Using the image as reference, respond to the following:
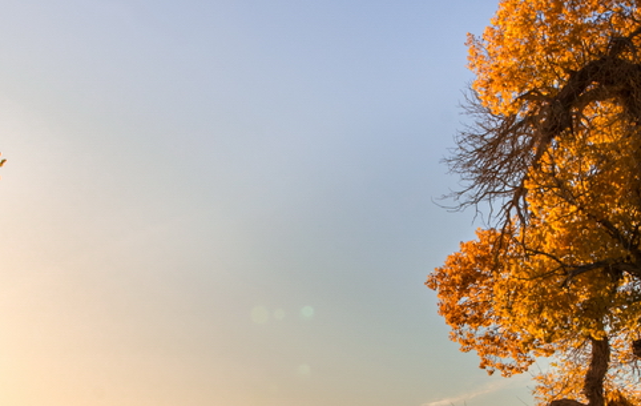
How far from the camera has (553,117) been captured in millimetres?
8670

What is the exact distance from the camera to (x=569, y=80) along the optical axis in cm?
878

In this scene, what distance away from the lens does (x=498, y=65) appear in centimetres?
940

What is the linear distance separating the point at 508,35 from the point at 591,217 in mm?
2614

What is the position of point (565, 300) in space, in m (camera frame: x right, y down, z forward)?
(2.43, 0.95, 7.55)

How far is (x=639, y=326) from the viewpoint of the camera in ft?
25.0

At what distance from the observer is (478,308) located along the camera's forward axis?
30.9ft

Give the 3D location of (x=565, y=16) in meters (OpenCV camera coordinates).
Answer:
(2.82, -2.09, 9.07)

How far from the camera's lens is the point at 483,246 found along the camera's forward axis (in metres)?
9.60

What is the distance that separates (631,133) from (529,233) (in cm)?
149

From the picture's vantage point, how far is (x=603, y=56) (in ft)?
28.8

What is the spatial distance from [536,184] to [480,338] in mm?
1962

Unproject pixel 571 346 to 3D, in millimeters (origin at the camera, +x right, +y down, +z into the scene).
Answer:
(2796, 1589, 8450)

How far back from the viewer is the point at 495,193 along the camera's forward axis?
29.6 feet

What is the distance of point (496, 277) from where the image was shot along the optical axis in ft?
29.0

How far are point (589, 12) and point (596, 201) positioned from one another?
8.39 feet
